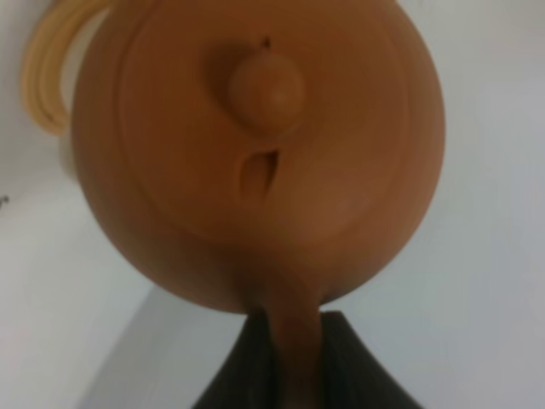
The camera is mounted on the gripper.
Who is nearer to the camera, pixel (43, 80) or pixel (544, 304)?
Pixel (43, 80), I think.
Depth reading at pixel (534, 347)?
Looks like 43.3 centimeters.
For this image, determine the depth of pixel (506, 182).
Close to 39.6 centimeters.
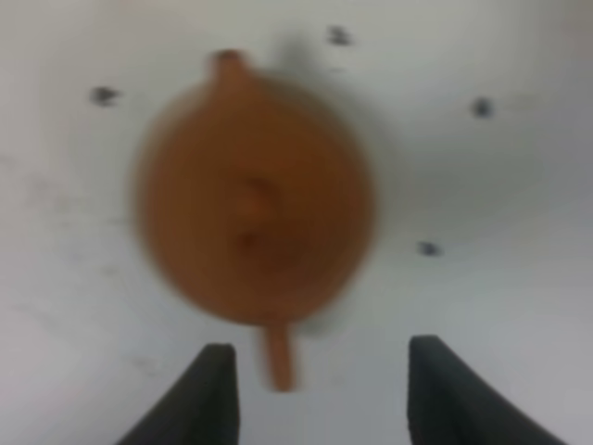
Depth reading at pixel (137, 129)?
Looks like 24.8 centimeters.
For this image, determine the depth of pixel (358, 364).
Close to 25.5 centimeters.
